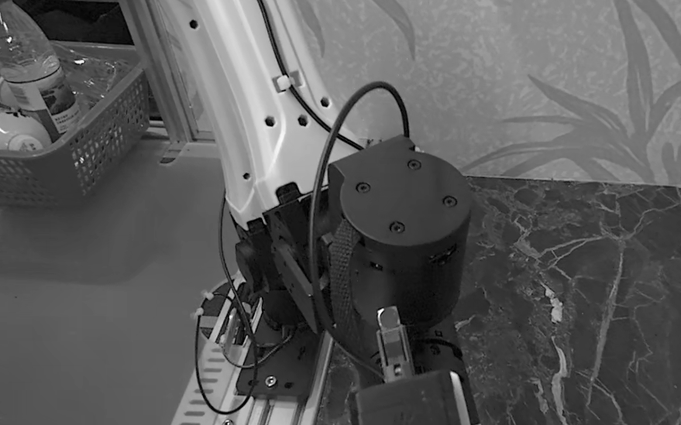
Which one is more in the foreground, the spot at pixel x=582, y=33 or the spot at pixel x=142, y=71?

The spot at pixel x=582, y=33

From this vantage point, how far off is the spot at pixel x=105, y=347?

23.2 inches

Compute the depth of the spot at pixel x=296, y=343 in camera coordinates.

21.4 inches

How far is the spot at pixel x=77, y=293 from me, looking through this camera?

25.5 inches

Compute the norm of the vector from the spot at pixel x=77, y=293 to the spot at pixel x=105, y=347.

3.6 inches

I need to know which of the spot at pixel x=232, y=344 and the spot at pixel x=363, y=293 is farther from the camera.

The spot at pixel x=232, y=344

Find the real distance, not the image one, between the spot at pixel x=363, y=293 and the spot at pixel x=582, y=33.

22.1 inches

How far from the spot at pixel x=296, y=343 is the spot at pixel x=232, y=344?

2.6 inches

